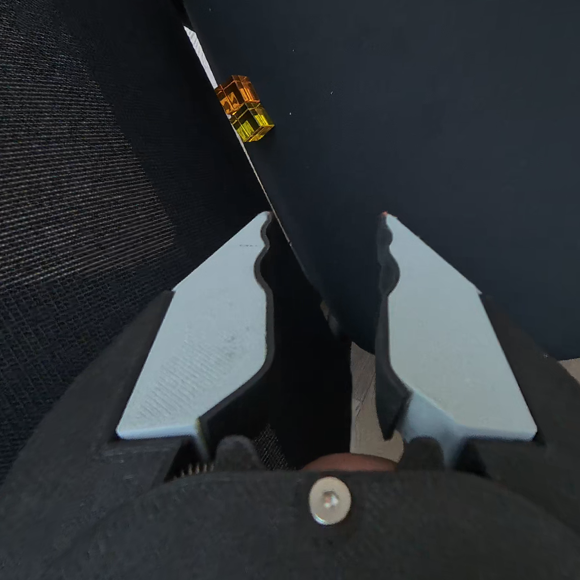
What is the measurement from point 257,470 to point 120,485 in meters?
0.02

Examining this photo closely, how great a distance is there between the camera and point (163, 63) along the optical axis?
0.786 feet

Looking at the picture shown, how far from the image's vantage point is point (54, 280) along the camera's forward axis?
154 millimetres

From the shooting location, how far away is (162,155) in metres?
0.21

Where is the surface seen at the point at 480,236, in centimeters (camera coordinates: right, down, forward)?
(15.9, -4.6, 27.9)

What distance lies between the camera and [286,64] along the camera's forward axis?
0.976 ft

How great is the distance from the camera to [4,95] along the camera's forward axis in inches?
5.96

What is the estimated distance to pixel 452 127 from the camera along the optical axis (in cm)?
26.1

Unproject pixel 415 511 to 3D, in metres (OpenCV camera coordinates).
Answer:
(0.018, 0.029, 0.051)

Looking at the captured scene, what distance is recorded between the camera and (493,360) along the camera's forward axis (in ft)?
0.24

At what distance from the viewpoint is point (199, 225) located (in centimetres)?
22.0

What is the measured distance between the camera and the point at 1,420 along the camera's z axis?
0.14 meters

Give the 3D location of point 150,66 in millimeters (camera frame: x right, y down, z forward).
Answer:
(-87, -144, 226)
